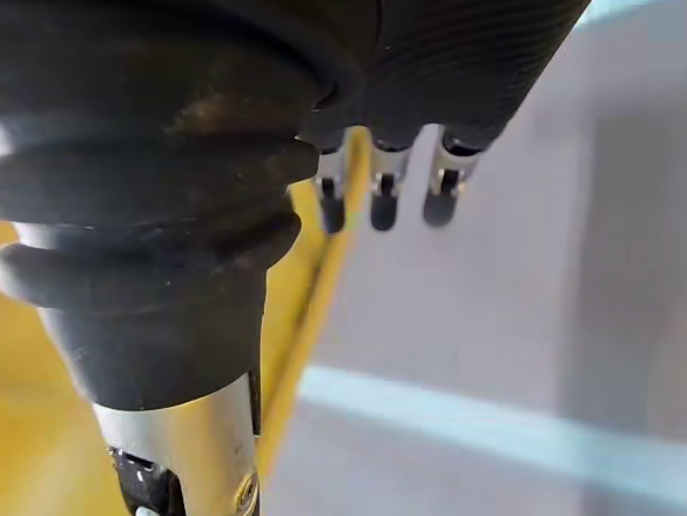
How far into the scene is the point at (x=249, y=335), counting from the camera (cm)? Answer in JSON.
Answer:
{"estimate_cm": 7.2}
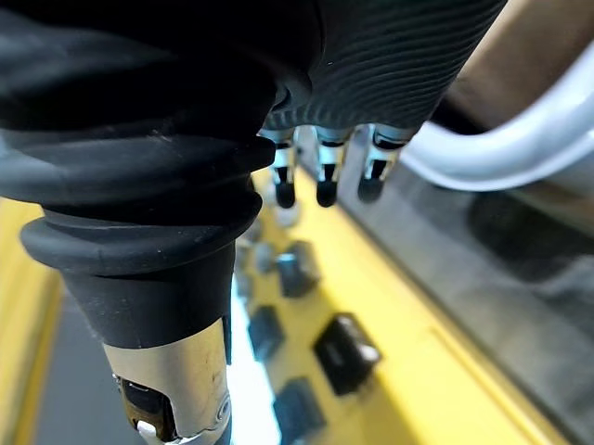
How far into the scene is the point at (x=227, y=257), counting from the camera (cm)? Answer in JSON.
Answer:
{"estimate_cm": 6.6}
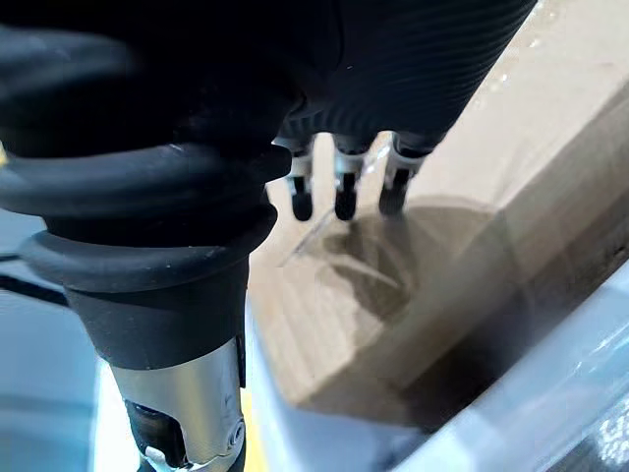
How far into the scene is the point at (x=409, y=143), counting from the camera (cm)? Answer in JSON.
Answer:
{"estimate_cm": 11.0}
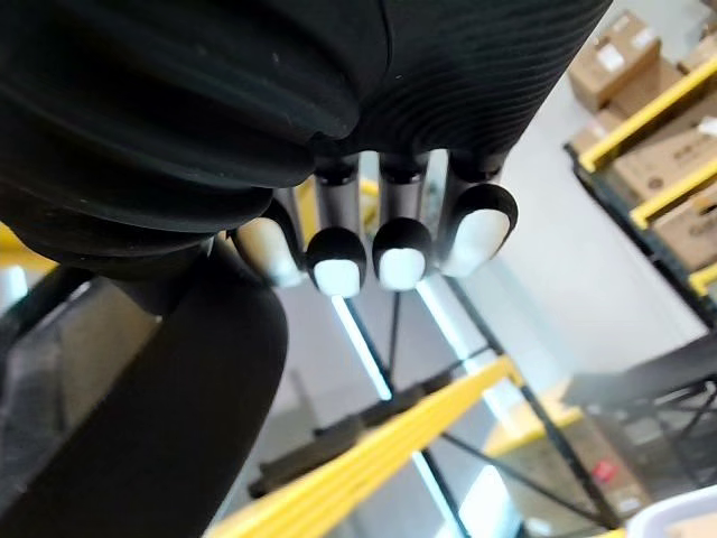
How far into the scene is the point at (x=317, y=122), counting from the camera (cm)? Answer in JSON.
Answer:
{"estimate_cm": 6.1}
